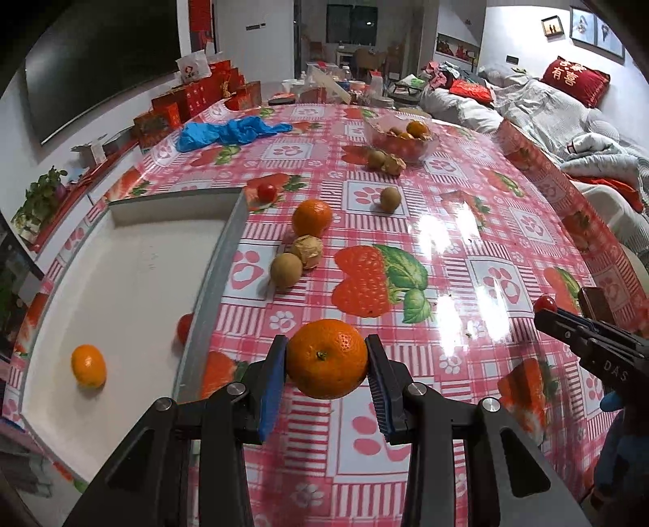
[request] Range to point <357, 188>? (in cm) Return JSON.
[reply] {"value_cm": 29.5}
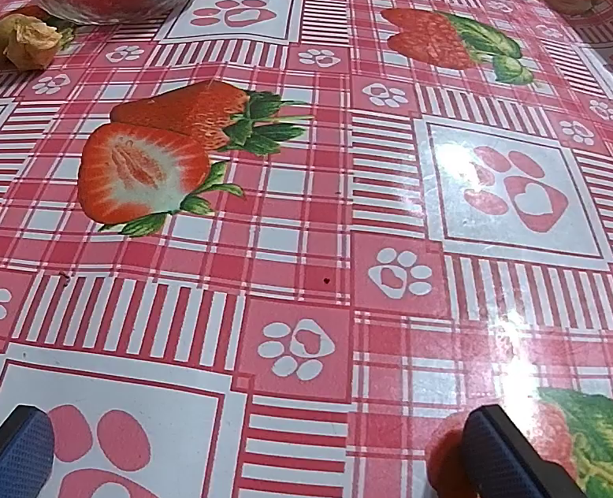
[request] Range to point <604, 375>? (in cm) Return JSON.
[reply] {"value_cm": 12.6}
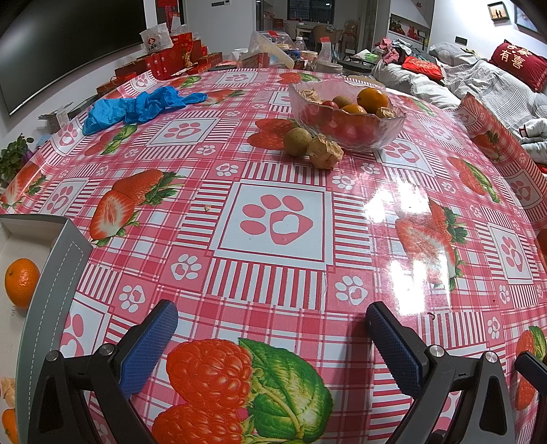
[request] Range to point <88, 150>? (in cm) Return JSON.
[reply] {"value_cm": 23.8}
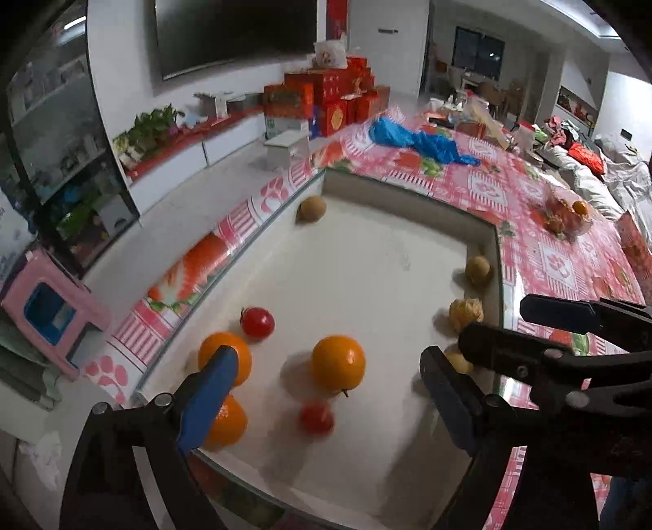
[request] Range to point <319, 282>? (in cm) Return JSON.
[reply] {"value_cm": 21.3}
